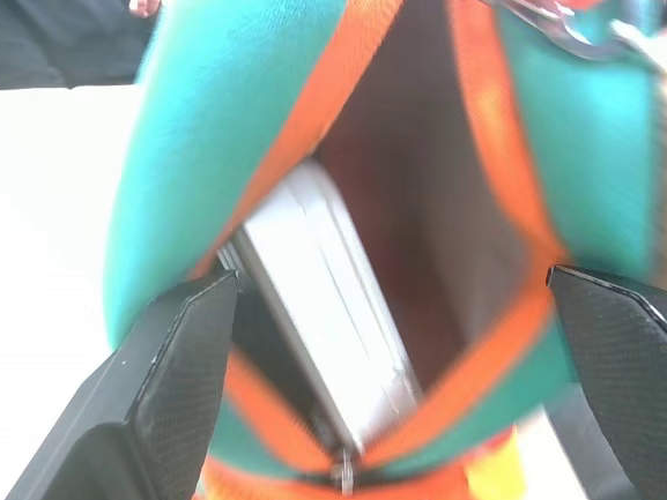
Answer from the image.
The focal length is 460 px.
depth of the point at (128, 351): 6.7 cm
viewer distance to the point at (246, 203): 9.2 cm
lens-to-point at (167, 312) distance: 7.6 cm
direct distance the point at (168, 239)–the point at (246, 203): 1.7 cm
line length the point at (586, 187) to the point at (615, 261): 1.6 cm
